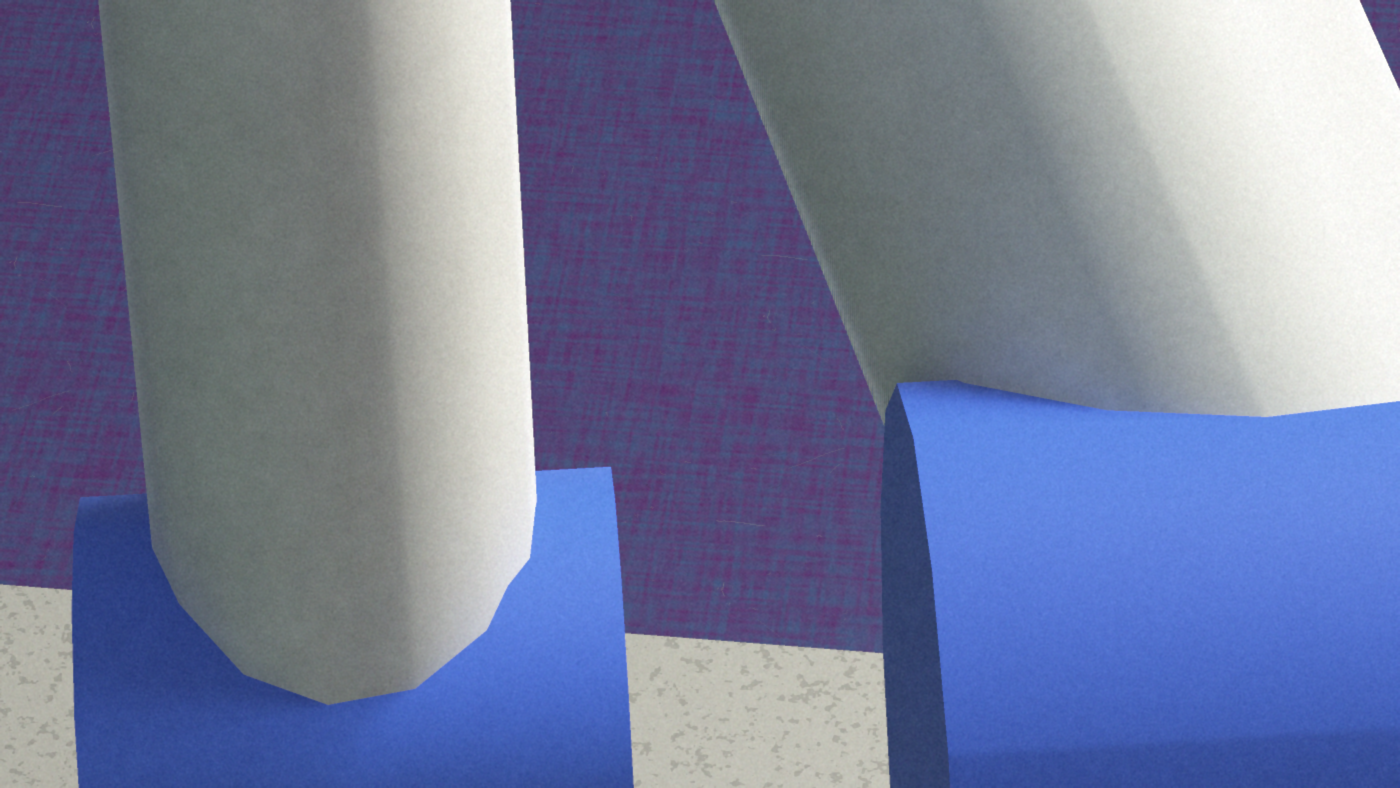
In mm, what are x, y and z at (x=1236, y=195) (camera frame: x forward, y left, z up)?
(536, -54, 20)

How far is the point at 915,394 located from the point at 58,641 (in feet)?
1.976

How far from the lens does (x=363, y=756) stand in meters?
0.865

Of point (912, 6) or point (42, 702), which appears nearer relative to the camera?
point (912, 6)

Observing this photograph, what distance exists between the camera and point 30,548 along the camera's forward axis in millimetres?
2219

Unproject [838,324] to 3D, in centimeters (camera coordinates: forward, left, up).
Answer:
(231.1, -6.0, 3.0)

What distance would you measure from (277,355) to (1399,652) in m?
0.349

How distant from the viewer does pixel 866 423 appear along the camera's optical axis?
2266 millimetres

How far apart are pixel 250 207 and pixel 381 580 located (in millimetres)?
71

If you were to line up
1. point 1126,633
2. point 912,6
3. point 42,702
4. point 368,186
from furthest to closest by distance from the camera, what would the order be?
point 42,702 → point 368,186 → point 912,6 → point 1126,633

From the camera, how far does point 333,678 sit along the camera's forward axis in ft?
2.828

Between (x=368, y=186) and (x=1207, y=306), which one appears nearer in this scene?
(x=1207, y=306)

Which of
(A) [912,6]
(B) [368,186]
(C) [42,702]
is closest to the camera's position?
(A) [912,6]

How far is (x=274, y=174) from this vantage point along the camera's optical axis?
2.669ft

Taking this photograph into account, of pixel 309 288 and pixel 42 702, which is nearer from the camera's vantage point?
pixel 309 288

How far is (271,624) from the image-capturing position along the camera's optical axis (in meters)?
0.859

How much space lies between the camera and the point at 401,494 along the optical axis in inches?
33.31

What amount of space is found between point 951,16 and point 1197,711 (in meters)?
0.082

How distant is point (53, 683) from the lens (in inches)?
43.69

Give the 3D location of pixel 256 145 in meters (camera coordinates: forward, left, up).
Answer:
(0.812, 0.067, 0.038)

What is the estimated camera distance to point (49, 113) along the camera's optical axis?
2.421 meters

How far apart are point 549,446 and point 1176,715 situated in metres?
1.755

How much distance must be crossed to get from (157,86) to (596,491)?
4.67 inches
